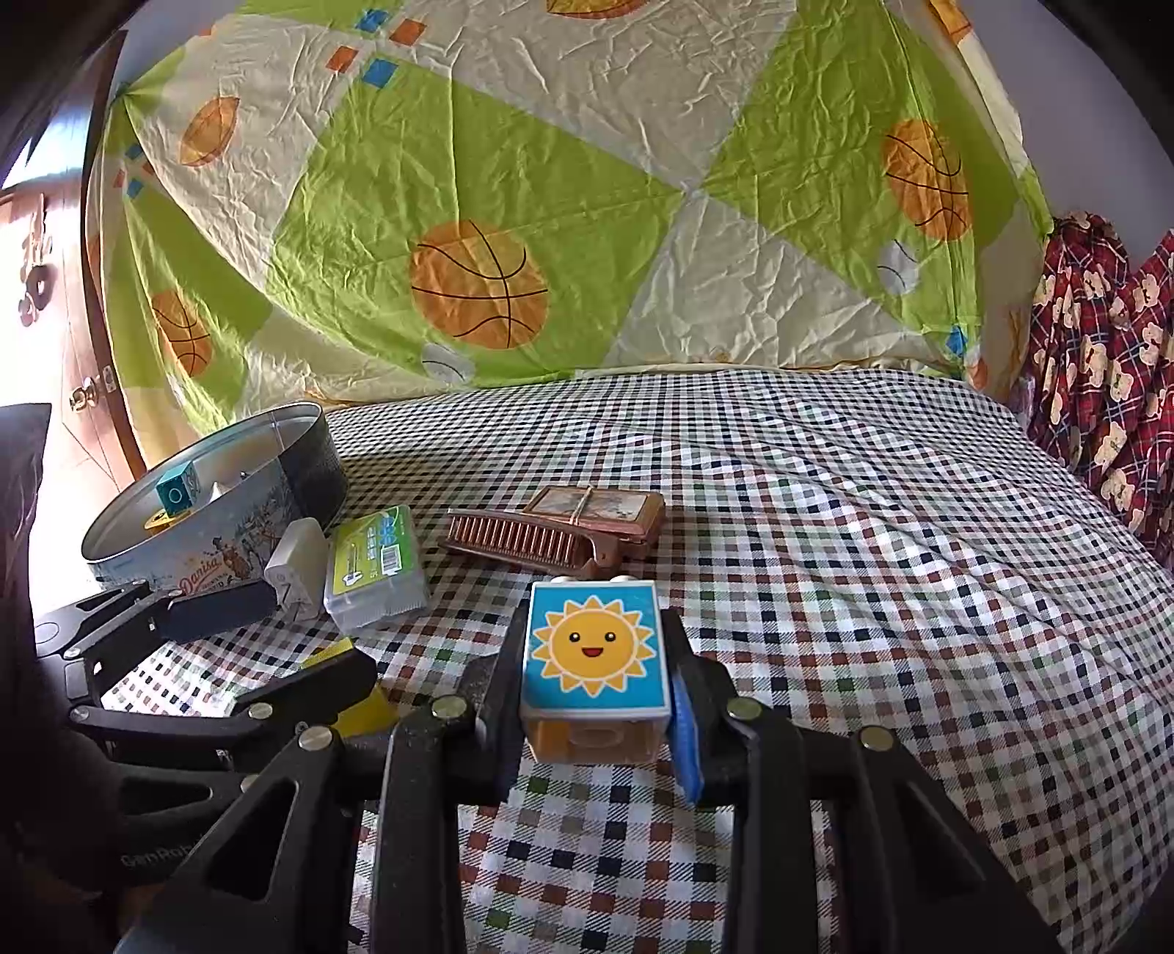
Q: Between the sun block at x=596, y=700 and the white charger, which is nearer the lens?
A: the sun block
Q: How wide is the sun block at x=596, y=700 from the gripper's point of view? No need to be exact. Spell it out.
A: thirty-one millimetres
